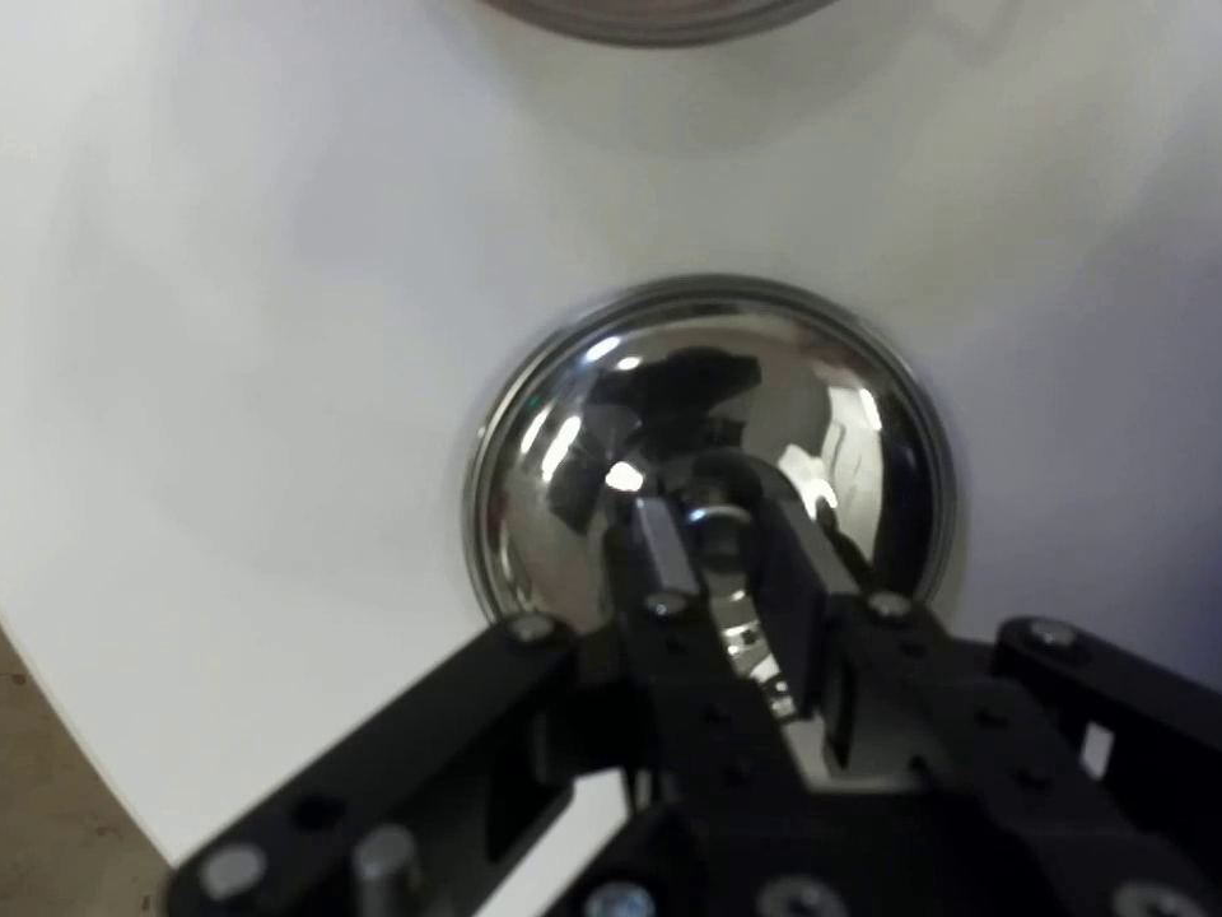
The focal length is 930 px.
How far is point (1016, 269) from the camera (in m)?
0.18
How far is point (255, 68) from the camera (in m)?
0.17
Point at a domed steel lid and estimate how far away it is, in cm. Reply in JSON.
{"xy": [718, 364], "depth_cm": 17.6}
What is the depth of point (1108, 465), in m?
0.19
